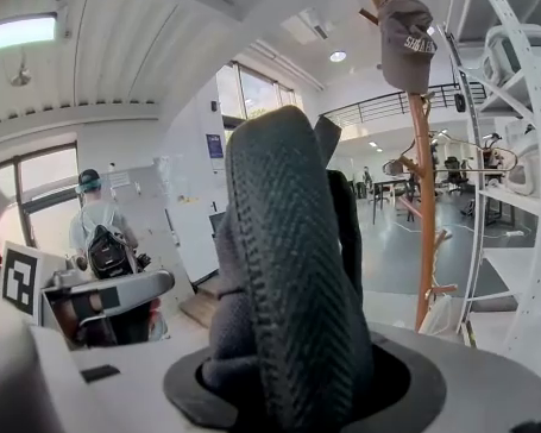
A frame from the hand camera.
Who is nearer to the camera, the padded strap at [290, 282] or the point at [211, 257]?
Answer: The padded strap at [290, 282]
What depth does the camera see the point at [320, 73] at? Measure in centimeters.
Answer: 520.3 centimeters
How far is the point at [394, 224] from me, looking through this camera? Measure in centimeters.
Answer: 244.9 centimeters
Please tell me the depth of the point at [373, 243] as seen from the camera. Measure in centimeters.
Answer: 203.7 centimeters
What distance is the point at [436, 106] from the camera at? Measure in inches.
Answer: 133.2 inches
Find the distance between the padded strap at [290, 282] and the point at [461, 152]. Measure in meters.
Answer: 5.240 meters
